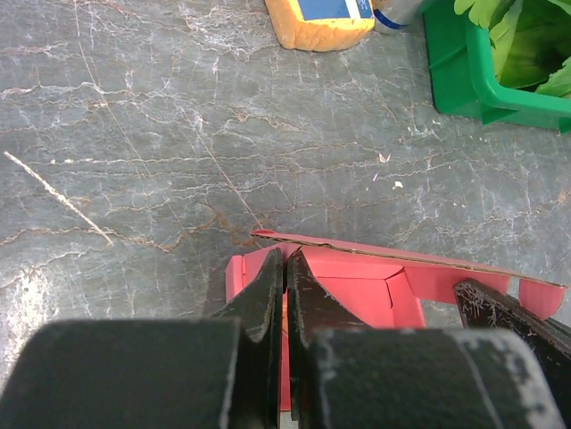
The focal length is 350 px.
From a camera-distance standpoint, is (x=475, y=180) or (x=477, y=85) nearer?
(x=477, y=85)

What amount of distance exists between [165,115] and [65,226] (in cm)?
8.5

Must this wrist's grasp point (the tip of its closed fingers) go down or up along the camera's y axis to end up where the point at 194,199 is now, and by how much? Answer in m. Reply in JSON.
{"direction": "up", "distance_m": 0.029}

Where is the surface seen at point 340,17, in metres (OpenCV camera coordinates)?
(0.033, -0.134, 0.236)

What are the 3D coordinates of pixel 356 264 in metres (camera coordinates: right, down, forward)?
(0.045, 0.034, 0.241)

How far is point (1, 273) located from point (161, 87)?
5.21 inches

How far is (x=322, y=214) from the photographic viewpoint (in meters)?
0.250

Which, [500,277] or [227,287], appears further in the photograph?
[227,287]

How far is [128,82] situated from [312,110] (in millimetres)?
124

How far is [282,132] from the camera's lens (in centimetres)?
24.5

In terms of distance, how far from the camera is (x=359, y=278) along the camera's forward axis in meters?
0.246

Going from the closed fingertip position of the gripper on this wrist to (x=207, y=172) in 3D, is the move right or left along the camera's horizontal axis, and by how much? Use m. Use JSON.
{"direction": "left", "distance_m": 0.050}

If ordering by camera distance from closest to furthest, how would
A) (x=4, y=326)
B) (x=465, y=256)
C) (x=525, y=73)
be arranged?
(x=4, y=326)
(x=465, y=256)
(x=525, y=73)

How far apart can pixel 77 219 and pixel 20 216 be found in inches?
1.00

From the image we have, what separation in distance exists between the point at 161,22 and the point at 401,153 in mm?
200

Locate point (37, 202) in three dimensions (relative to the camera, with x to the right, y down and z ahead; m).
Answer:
(-0.132, -0.007, 0.181)

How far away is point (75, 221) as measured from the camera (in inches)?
7.35

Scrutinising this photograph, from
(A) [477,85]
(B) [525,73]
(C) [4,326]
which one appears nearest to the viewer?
(C) [4,326]

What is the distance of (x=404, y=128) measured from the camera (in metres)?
0.294

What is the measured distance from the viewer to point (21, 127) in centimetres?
18.2

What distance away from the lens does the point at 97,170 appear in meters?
0.194

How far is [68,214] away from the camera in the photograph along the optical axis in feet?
0.609

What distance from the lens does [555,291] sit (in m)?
0.155

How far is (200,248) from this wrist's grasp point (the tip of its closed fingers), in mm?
82

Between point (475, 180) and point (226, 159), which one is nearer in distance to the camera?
point (226, 159)

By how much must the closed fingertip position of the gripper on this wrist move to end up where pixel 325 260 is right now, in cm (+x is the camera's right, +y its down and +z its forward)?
(2.4, 0.9, 7.6)

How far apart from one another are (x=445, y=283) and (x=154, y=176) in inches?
7.40
